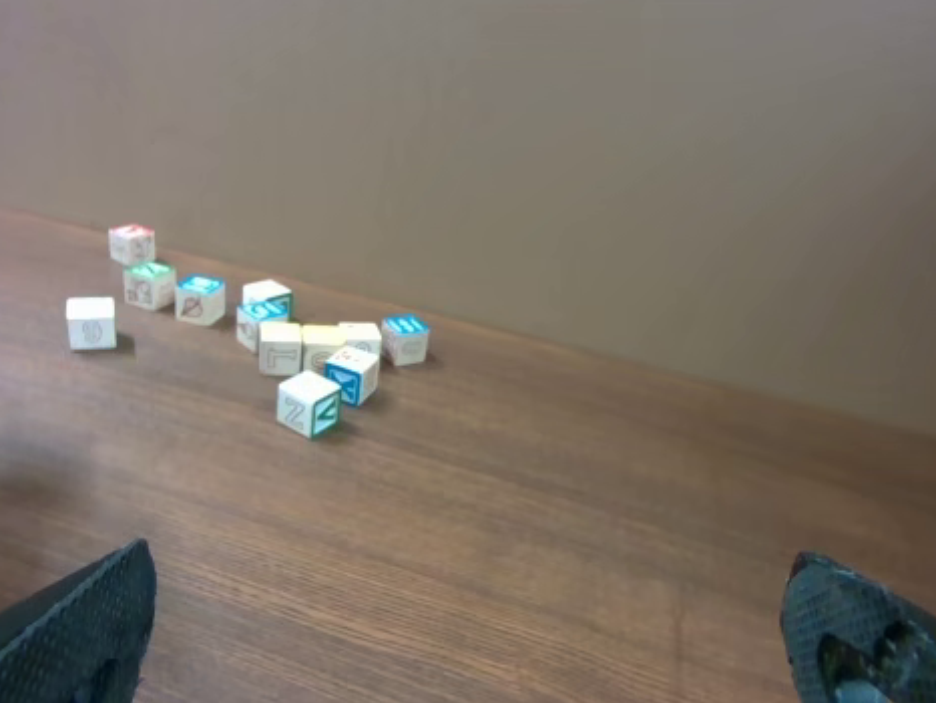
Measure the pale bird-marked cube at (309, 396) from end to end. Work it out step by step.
Physical span: about 4.3 cm
Opposite edges: (309, 372), (309, 436)
Span in the image = 436 - 372 = 64 px
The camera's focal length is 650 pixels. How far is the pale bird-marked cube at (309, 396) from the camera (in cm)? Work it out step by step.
Depth = focal length * physical span / span in the image = 650 * 4.3 / 64 = 43.7 cm
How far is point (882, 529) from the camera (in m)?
0.455
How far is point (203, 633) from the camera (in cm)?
28.8
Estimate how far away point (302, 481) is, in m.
0.391
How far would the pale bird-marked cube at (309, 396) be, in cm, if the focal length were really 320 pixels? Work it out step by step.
Depth = focal length * physical span / span in the image = 320 * 4.3 / 64 = 21.5 cm
